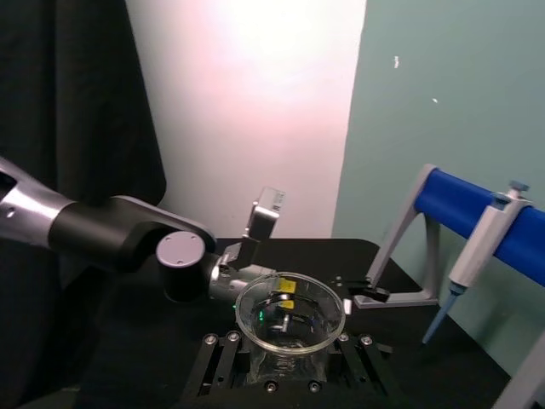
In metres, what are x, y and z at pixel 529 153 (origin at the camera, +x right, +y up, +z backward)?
(0.371, 0.073, -0.476)

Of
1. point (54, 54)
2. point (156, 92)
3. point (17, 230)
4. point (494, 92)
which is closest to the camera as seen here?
point (17, 230)

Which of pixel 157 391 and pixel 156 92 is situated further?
pixel 156 92

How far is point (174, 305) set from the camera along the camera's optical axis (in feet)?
1.913

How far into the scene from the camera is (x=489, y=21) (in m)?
0.549

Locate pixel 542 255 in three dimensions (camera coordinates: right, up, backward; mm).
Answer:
(290, -54, -355)

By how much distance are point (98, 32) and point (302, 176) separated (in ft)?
2.265

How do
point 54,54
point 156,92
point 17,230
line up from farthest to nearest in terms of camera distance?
1. point 156,92
2. point 54,54
3. point 17,230

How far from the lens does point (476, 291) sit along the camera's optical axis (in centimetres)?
56.4

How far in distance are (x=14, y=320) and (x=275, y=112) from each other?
855 mm

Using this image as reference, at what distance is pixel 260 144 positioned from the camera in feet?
3.502

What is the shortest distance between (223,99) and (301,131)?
10.35 inches

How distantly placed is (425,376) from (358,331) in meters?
0.115

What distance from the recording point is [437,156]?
668 millimetres

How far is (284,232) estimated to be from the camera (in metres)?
1.198

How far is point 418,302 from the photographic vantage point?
25.15 inches

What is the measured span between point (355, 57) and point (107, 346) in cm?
96.8

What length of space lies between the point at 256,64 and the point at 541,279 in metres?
0.859

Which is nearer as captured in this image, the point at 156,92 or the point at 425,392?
the point at 425,392

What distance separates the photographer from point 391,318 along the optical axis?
599 mm

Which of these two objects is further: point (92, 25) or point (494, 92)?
point (92, 25)

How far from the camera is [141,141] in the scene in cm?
80.0

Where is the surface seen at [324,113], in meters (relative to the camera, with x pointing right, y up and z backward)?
(0.169, 0.287, -1.056)
